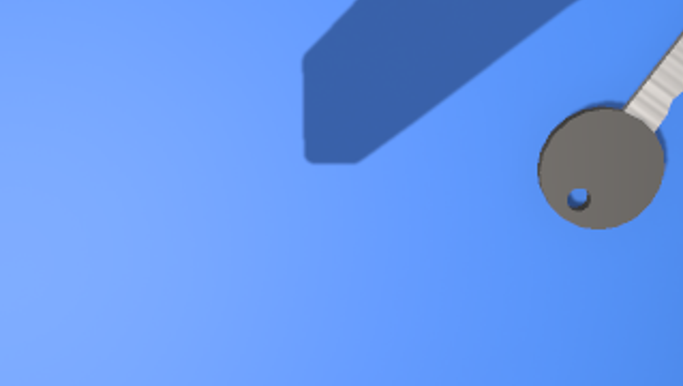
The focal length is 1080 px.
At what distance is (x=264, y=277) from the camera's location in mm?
190

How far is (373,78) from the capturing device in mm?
182

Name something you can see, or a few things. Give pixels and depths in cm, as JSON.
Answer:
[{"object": "key", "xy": [628, 136], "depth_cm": 18.1}]

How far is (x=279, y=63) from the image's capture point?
182 mm

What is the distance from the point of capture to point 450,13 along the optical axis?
18.0 cm

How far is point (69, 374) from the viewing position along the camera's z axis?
19.5 centimetres
